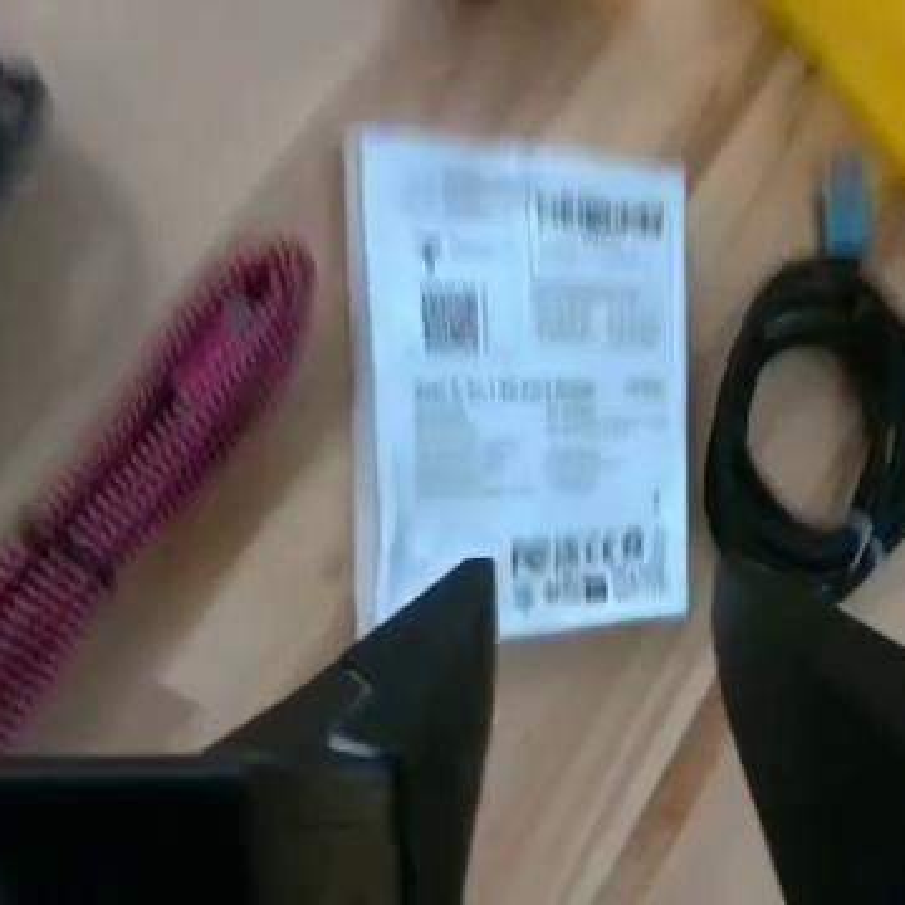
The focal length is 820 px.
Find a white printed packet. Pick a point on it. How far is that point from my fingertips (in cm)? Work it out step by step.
Where the fingertips would meet: at (621, 602), depth ≈ 11.0 cm
White printed packet: at (516, 378), depth ≈ 20.3 cm
Ahead = object depth − fingertip depth = 20.3 − 11.0 = 9.3 cm
Right of the fingertips ≈ -1.7 cm
Down from the fingertips ≈ -3.9 cm
Distance = √(ahead² + right² + down²) = √(9.3² + (-1.7)² + (-3.9)²) = 10.2 cm
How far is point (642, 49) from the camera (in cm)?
22.4
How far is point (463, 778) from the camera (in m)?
0.082
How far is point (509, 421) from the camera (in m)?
0.202
